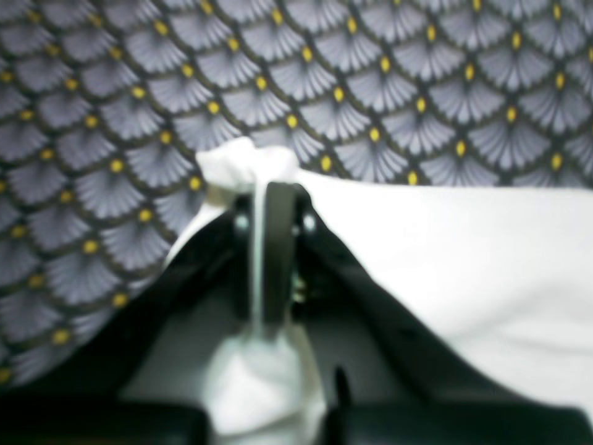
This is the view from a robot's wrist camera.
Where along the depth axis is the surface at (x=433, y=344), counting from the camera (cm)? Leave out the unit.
6.3
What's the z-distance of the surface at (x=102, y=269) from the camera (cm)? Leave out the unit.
14.7
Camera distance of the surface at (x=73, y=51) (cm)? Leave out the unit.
17.7
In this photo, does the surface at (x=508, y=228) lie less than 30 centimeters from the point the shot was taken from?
yes
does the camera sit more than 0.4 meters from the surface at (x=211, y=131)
no
